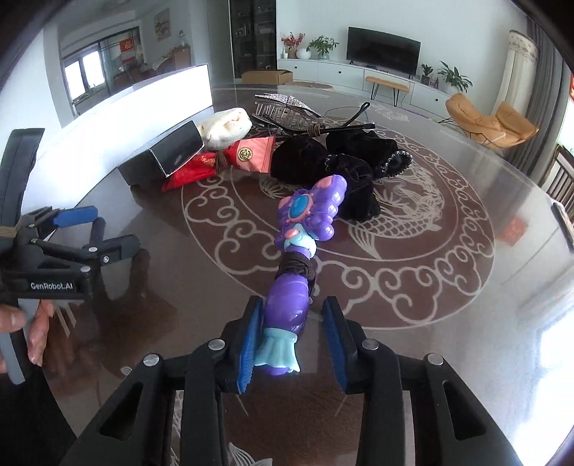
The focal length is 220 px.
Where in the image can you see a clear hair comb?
[283, 111]

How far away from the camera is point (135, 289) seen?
0.134 meters

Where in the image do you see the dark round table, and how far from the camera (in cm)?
(412, 286), 13.7 cm

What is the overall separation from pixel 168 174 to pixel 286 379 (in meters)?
0.186

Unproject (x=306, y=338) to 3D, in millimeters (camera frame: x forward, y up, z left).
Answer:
(119, -53, -9)

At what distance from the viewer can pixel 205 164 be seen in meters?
0.192

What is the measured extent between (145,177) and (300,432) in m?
0.247

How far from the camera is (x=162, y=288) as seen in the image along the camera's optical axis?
136mm

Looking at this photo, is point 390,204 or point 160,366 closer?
point 160,366

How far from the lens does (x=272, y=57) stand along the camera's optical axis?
2230mm

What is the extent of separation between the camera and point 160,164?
0.523ft

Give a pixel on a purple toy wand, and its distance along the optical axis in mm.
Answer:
(309, 212), 134 mm

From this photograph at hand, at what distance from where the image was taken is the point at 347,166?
6.06 inches

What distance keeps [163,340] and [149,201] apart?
149 mm

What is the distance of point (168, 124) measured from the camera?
311 mm

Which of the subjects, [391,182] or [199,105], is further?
[199,105]

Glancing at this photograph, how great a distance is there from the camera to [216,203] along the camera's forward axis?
0.614ft

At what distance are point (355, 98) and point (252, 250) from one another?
1.563 ft

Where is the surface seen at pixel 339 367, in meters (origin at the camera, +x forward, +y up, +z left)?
(0.072, -0.045, -0.018)

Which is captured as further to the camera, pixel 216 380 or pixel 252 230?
pixel 252 230
